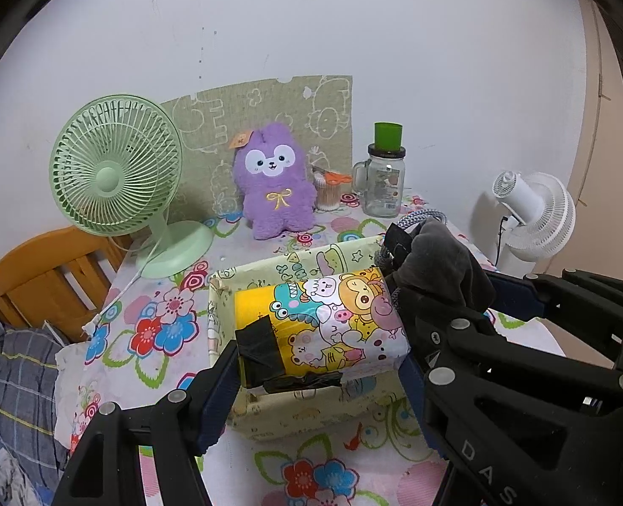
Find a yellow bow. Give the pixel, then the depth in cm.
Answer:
(279, 197), 44.9 cm

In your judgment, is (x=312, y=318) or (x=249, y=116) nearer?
(x=312, y=318)

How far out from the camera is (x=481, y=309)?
9.9 centimetres

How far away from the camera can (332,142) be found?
54.0cm

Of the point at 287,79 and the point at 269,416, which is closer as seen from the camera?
the point at 269,416

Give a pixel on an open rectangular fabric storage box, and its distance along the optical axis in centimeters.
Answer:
[276,265], 27.0 centimeters

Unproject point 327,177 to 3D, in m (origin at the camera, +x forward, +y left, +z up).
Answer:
(0.494, -0.031, 0.149)

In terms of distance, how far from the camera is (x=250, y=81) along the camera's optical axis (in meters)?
0.424

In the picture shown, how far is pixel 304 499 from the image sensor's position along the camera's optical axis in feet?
0.503

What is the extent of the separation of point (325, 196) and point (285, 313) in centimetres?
44.0

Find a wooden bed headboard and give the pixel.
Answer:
(47, 273)

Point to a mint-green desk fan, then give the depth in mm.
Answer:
[115, 167], 253 mm

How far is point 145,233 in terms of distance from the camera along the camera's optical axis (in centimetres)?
53.9

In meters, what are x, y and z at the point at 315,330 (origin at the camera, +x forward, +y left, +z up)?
(0.108, -0.002, -0.033)

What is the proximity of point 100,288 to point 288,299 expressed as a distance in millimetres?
728

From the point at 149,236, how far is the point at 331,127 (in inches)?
18.20

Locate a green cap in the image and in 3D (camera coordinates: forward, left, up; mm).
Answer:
(388, 137), at (425, -136, 213)

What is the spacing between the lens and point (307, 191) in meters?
0.475

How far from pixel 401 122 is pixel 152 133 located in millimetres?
516

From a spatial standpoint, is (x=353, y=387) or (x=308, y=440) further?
(x=308, y=440)

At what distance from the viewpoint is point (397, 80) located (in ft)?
1.549

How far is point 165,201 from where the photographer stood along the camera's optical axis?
0.348 meters
